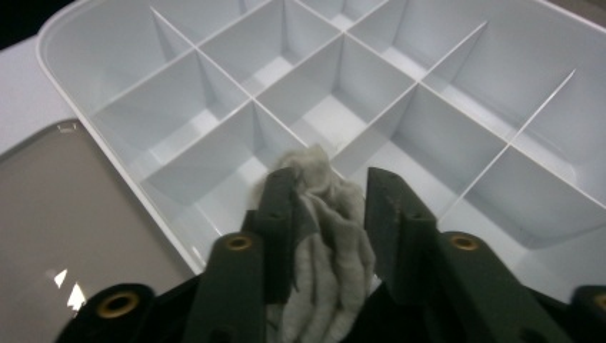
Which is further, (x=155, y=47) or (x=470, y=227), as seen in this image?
(x=155, y=47)

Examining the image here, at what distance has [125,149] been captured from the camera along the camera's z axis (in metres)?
0.221

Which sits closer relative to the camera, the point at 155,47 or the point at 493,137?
the point at 493,137

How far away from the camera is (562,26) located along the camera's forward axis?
7.10 inches

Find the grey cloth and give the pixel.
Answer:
(322,236)

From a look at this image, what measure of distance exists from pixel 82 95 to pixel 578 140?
0.337m

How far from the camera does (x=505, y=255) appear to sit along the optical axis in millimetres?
195

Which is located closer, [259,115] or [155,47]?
[259,115]

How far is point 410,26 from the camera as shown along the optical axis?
251 mm

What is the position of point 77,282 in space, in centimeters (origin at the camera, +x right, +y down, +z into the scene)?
(-14.4, 7.1, 19.8)

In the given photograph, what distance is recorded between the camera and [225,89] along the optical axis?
21.6cm

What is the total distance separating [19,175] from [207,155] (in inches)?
6.38

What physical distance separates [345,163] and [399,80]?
6.5cm

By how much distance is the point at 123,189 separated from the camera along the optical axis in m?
0.225

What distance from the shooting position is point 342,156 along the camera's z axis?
6.93 inches

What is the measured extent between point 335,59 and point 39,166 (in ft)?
0.780

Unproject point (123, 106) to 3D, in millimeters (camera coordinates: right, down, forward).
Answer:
(-115, -42, 198)

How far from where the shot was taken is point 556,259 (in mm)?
185
